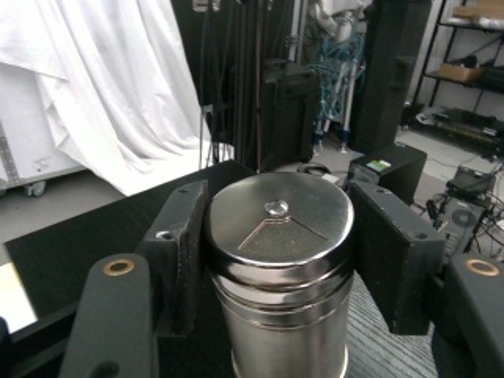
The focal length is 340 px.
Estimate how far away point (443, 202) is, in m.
1.392
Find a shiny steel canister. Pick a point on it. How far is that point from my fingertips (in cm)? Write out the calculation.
Where the fingertips would meet: pixel (274, 207), depth ≈ 11.2 cm
Shiny steel canister: pixel (277, 216), depth ≈ 8.4 cm
Ahead = object depth - fingertip depth = 8.4 - 11.2 = -2.8 cm
Right of the fingertips ≈ -0.1 cm
Down from the fingertips ≈ 0.0 cm
Distance = √(ahead² + right² + down²) = √((-2.8)² + (-0.1)² + 0.0²) = 2.8 cm
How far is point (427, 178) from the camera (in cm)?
212.8
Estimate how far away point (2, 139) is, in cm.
152.6
